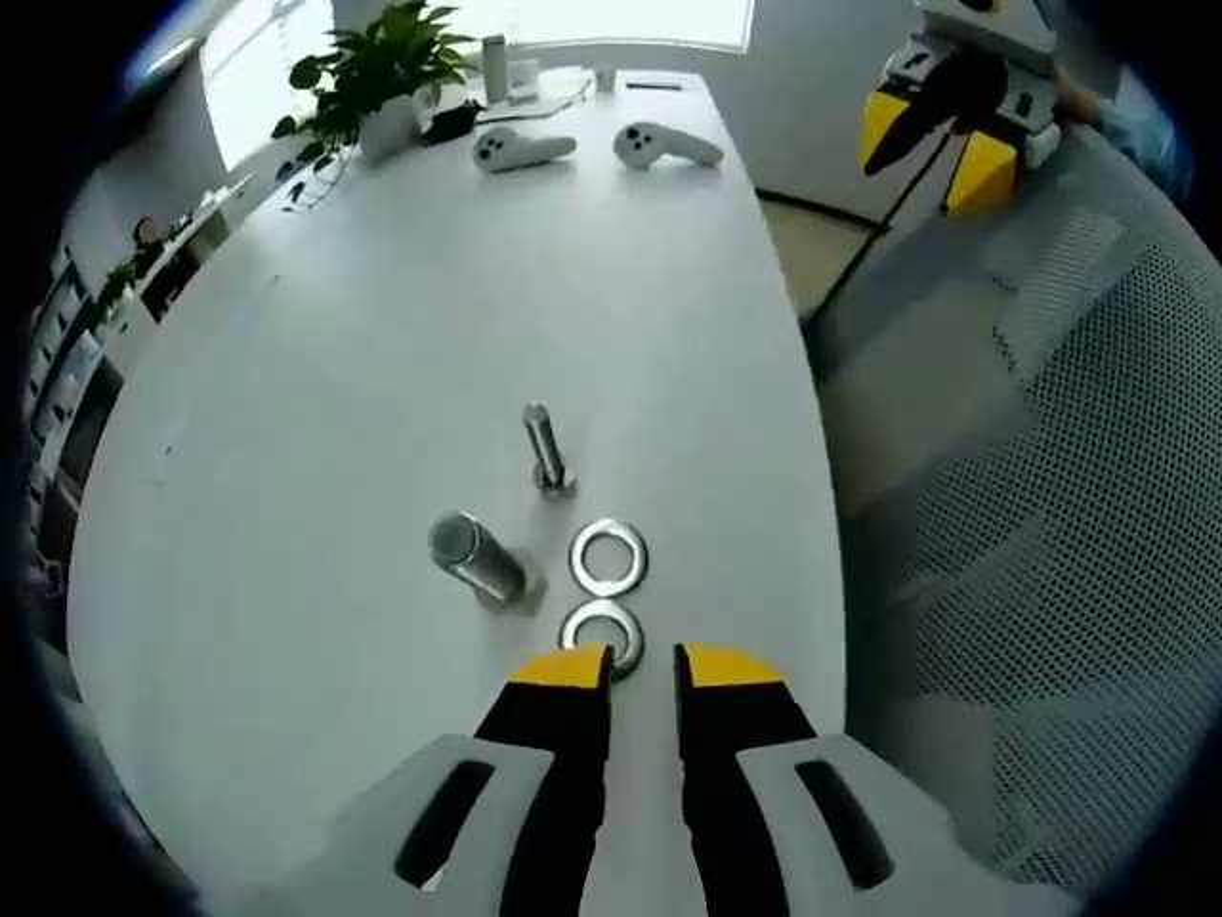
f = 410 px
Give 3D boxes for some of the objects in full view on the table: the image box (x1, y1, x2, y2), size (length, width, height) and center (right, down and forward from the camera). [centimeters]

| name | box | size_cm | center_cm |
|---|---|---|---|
| thin metal bolt | [430, 512, 527, 604] | [1.9, 1.8, 6.9] | [-4.5, 4.1, 14.4] |
| thin metal bolt | [523, 403, 575, 497] | [1.7, 1.1, 6.2] | [-2.9, 0.0, 17.1] |

